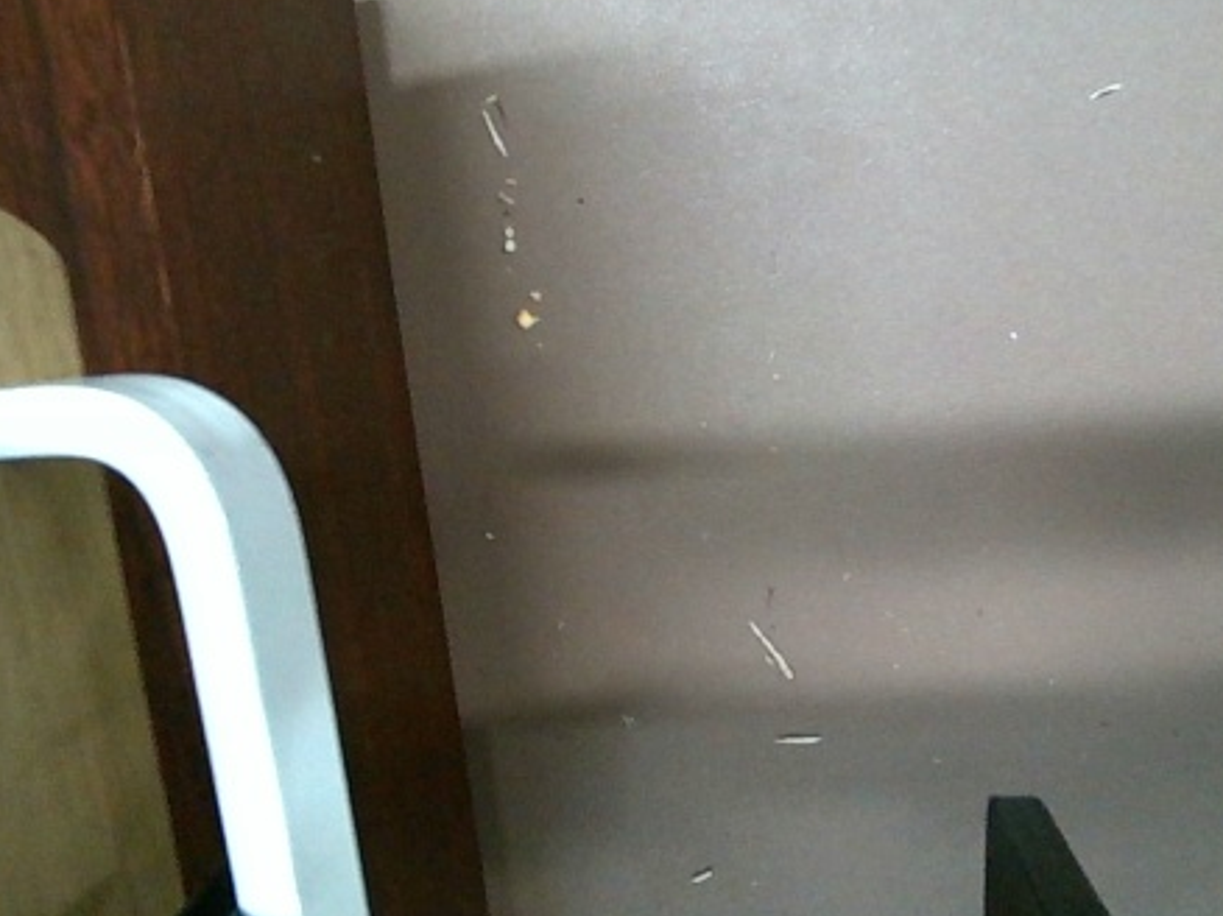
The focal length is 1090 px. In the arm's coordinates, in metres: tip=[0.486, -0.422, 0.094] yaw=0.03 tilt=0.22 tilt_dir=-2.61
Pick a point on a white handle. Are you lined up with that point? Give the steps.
White handle: at (174, 437)
Spot straight below the gripper: (776, 586)
Error right in the picture ≈ -0.039 m
Error up in the picture ≈ 0.070 m
Picture right, in the arm's axes = (cos(yaw), sin(yaw)) = (cos(0.03), sin(0.03)) = (1.000, 0.030)
Picture up, in the arm's axes = (-sin(yaw), cos(yaw)) = (-0.030, 1.000)
Move = error right × picture right + error up × picture up = -0.039 × (1.000, 0.030) + 0.070 × (-0.030, 1.000) = (-0.041, 0.069) m
Target = tip + move = (0.486, -0.422) + (-0.041, 0.069) = (0.445, -0.353) m
Length of the move = √((-0.041)² + 0.069²) = 0.080 m
Lined up (within 0.02 m)? 0.080 ≥ 0.02, so no
